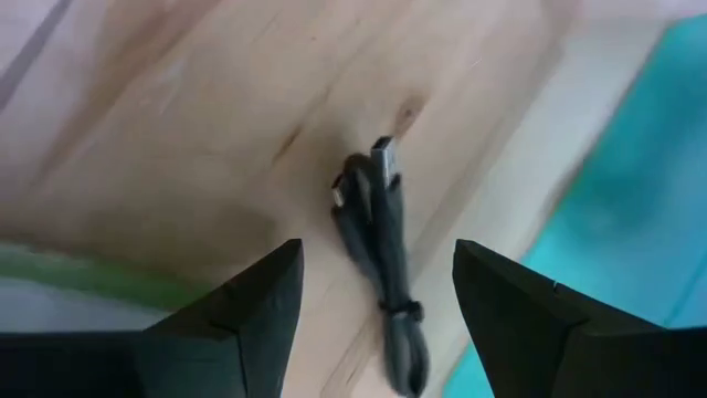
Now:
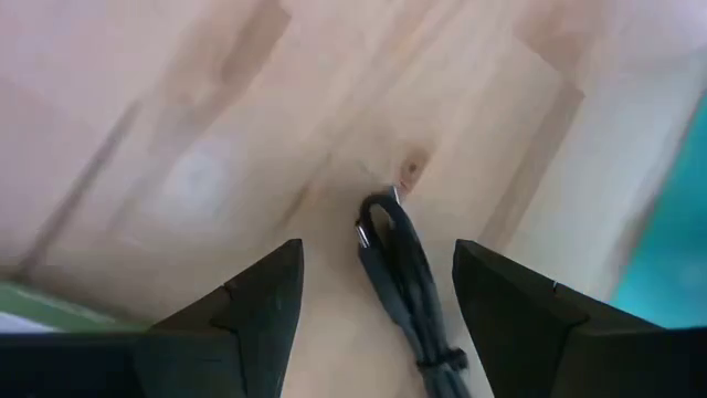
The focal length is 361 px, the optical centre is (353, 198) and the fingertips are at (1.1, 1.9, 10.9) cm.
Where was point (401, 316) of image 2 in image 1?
[370, 272]
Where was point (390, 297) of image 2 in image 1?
[361, 257]
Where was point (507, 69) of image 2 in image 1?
[508, 20]
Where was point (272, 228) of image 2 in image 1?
[259, 172]
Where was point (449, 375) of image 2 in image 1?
[406, 324]
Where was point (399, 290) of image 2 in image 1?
[370, 254]
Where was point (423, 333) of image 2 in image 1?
[388, 283]
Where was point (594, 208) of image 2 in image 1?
[544, 163]
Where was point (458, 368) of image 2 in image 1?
[416, 320]
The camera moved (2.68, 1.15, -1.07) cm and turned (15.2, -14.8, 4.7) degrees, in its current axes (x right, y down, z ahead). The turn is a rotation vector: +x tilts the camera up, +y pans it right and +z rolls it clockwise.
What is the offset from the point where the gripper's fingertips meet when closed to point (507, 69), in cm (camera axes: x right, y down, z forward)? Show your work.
Match in image 1: (508, 20)
Lens distortion: small
Corrected for the turn = (508, 20) rotated by (-15.2, 14.8, -4.7) degrees = (599, 95)
Parallax in x = 599 - 507 = 92 px
Pixels from centre = 599 - 353 = 246 px
Depth = (focal length * move right - pixels from centre * move ahead) / parallax = (361 * 2.68 - 246 * (-1.07)) / 92 = (967.48 - (-263.22)) / 92 = 1230.7 / 92 = 13.4 cm
Right of the camera = (x - centre x) * depth / focal length = (507 - 353) * 13.4 / 361 = 5.7 cm
Down from the camera = (y - centre y) * depth / focal length = (69 - 198) * 13.4 / 361 = -4.8 cm
Offset = (right, down, depth) - fingertips = (5.7, -4.8, 13.4) - (1.1, 1.9, 10.9) = (4.6, -6.7, 2.5) cm
Between the fingers? no
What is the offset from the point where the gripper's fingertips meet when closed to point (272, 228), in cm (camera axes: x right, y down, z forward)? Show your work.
Match in image 1: (259, 172)
Lens distortion: small
Corrected for the turn = (259, 172) rotated by (-15.2, 14.8, -4.7) degrees = (356, 272)
Parallax in x = 356 - 272 = 84 px
Pixels from centre = 356 - 353 = 3 px
Depth = (focal length * move right - pixels from centre * move ahead) / parallax = (361 * 2.68 - 3 * (-1.07)) / 84 = (967.48 - (-3.21)) / 84 = 970.69 / 84 = 11.6 cm
Right of the camera = (x - centre x) * depth / focal length = (272 - 353) * 11.6 / 361 = -2.6 cm
Down from the camera = (y - centre y) * depth / focal length = (228 - 198) * 11.6 / 361 = 1.0 cm
Offset = (right, down, depth) - fingertips = (-2.6, 1.0, 11.6) - (1.1, 1.9, 10.9) = (-3.7, -0.9, 0.7) cm
Between the fingers? maybe
